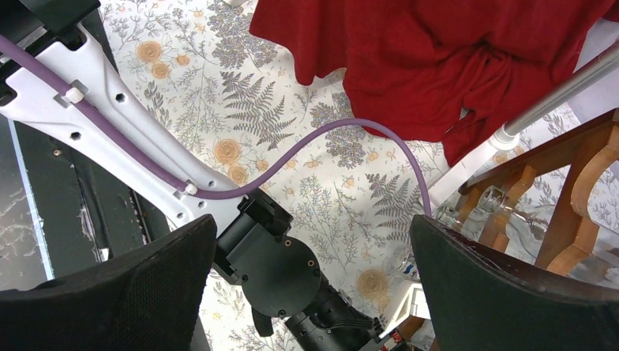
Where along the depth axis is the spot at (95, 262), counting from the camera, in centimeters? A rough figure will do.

approx. 46 centimeters

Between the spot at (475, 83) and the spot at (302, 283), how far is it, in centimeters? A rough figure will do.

approx. 48 centimeters

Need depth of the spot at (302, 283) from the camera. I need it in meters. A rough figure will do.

approx. 0.24 meters

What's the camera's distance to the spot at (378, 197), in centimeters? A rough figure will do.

approx. 52 centimeters

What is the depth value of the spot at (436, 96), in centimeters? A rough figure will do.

approx. 56 centimeters

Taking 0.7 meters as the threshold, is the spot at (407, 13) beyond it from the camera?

no

